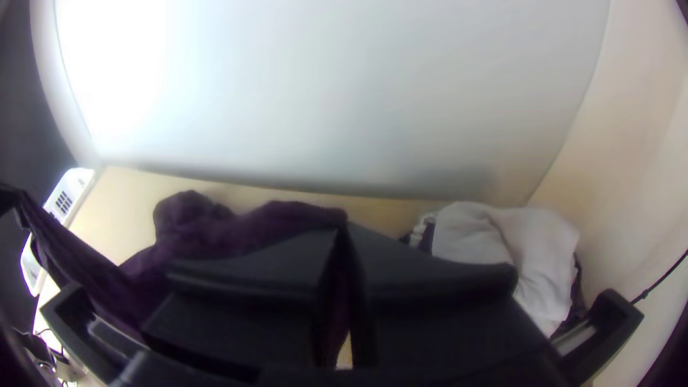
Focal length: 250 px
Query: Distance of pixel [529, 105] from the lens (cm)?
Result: 46 cm
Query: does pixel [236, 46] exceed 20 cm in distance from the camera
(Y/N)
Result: Y
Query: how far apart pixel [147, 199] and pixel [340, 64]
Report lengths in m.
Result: 0.59 m
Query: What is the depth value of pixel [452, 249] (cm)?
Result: 30 cm
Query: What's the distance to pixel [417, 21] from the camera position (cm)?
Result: 38 cm
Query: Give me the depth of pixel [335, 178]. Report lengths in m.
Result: 0.65 m
